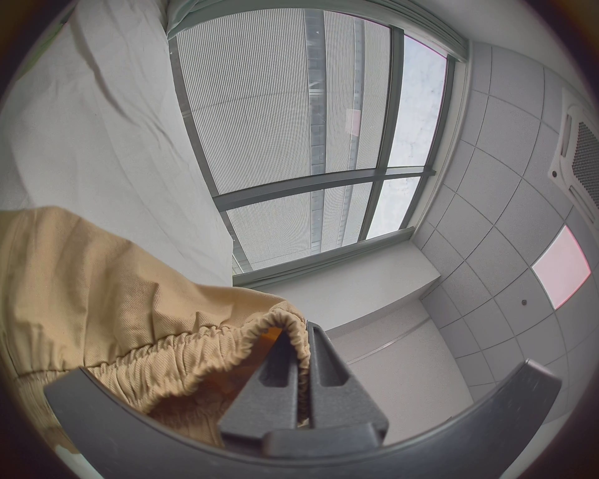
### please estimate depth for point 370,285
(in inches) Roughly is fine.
76 inches

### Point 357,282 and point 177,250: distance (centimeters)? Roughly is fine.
194 centimeters

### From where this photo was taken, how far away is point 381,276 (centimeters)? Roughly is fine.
200 centimeters

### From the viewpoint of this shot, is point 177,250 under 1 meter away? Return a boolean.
true

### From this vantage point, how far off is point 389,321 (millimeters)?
2289 millimeters

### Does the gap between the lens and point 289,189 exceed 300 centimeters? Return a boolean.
false

